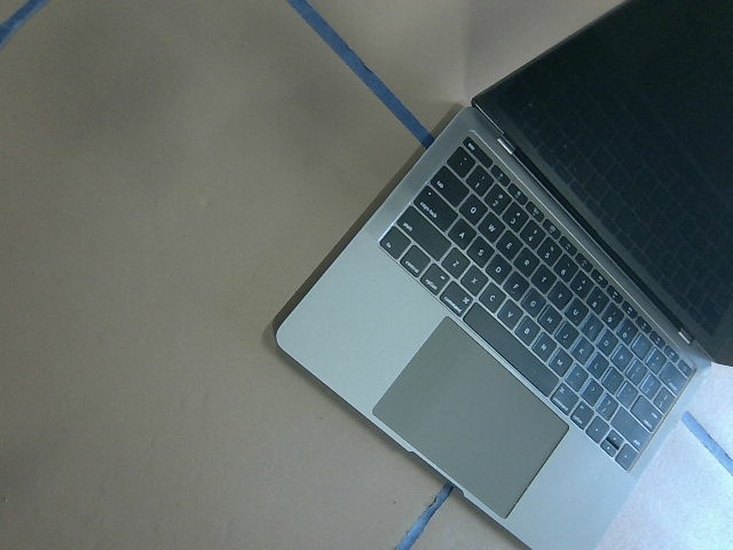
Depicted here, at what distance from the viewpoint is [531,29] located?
39.4cm

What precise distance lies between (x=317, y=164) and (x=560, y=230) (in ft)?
0.623

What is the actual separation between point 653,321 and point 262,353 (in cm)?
30.9

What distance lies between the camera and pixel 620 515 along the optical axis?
430mm

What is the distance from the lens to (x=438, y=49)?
37.3cm

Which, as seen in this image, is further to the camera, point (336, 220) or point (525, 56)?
point (525, 56)

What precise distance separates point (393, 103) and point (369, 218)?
3.16 inches

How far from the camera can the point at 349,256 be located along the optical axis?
1.167ft

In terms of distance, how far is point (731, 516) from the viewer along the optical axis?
466 millimetres

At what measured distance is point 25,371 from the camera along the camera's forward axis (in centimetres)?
30.4

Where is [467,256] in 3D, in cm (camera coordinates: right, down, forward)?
(7.2, -1.6, 38.1)

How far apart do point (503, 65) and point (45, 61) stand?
0.297 meters

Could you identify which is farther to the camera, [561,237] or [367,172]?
[561,237]

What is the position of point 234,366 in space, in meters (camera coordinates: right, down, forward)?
(-0.084, 0.056, 0.338)

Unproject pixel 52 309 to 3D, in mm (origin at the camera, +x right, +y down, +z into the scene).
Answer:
(-182, 18, 307)

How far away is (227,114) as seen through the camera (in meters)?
0.332

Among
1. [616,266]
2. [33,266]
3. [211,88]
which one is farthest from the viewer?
[616,266]

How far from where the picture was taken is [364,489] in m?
0.366

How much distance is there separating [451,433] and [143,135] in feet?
0.928

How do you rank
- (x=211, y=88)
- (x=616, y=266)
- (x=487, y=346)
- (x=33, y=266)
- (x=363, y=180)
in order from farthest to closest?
(x=616, y=266), (x=487, y=346), (x=363, y=180), (x=211, y=88), (x=33, y=266)

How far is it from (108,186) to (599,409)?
382mm

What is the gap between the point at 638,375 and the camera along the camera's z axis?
1.392 feet

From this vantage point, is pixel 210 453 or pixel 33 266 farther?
pixel 210 453
